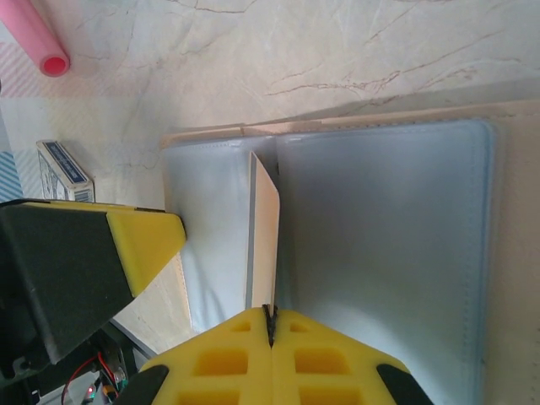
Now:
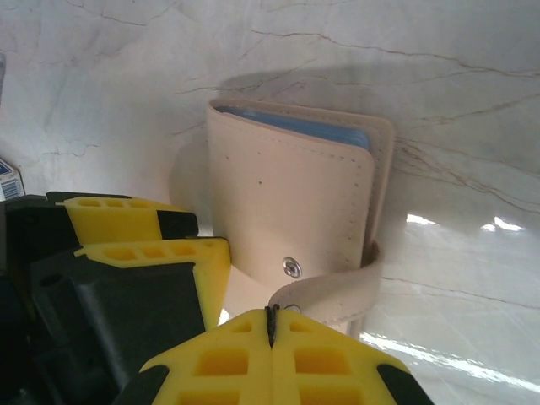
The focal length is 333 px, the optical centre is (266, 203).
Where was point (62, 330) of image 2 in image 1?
moved
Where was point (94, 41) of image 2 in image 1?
[183, 38]
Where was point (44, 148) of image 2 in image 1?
[118, 158]
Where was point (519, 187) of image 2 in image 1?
out of view
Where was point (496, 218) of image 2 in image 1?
out of view
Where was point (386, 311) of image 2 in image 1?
out of view
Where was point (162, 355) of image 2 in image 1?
on the gripper
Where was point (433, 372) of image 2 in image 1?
out of view
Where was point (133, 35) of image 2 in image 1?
[227, 26]
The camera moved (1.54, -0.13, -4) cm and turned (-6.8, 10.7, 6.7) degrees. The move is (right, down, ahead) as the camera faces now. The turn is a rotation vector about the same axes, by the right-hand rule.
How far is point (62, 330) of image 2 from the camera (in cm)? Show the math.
Same point in image 1: it moved, so can't triangulate
Depth by eye ≈ 9.9 cm
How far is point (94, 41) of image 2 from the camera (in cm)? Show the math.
Same point in image 1: (183, 38)
Lens distortion: small
Without the rotation = (183, 38) rotated by (6.8, -10.7, -6.7) degrees = (79, -13)
Parallax in y = -13 − 41 = -54 px
Pixels from centre = -13 − 203 = -216 px
Depth = (focal length × move down − pixels from centre × move ahead) ÷ parallax = (333 × (-0.13) − (-216) × (-4)) ÷ (-54) = (-43.29 − 864) ÷ (-54) = -907.29 ÷ (-54) = 16.8 cm
